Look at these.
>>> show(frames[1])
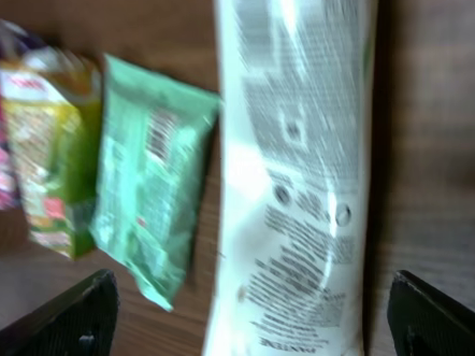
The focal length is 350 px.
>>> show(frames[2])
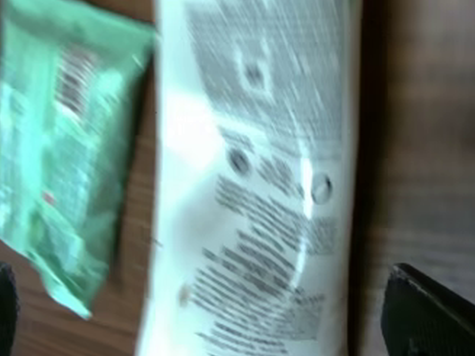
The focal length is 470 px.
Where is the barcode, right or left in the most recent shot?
left
